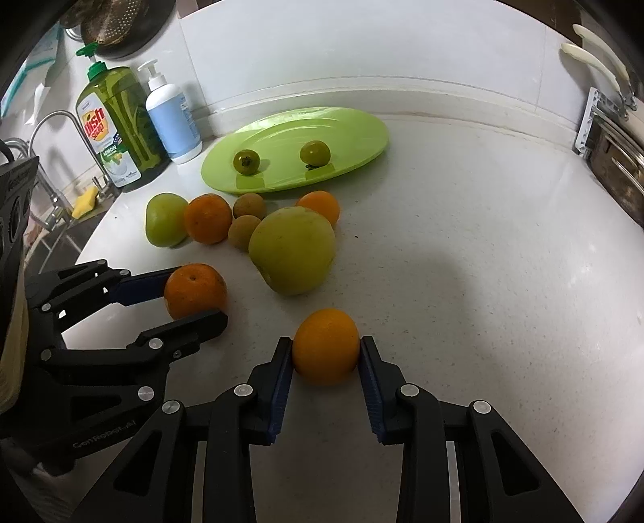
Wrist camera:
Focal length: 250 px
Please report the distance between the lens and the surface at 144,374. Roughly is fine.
approx. 8 cm
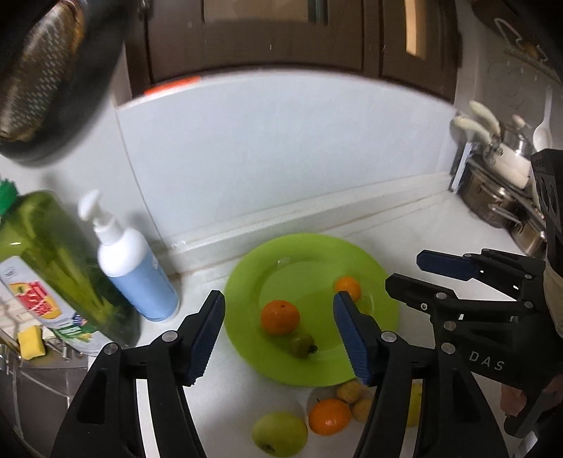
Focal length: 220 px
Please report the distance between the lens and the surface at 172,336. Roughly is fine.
approx. 7 cm
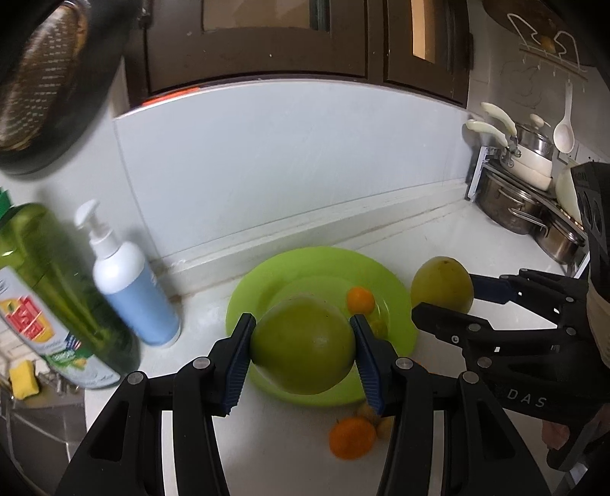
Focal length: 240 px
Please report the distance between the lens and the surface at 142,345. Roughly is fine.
approx. 24 cm
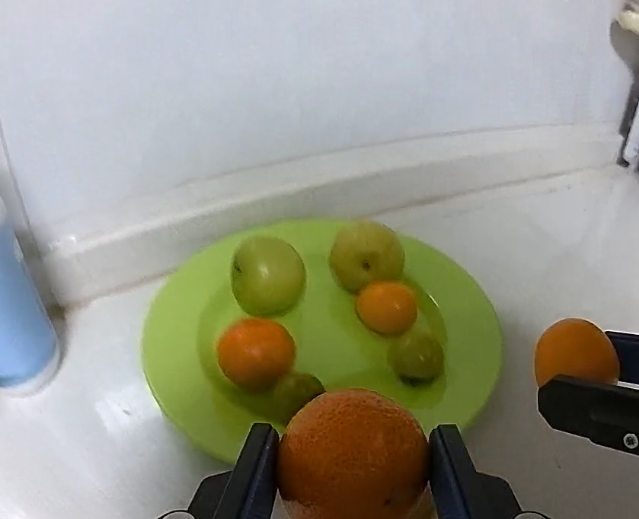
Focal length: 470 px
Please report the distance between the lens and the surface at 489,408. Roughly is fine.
approx. 25 cm
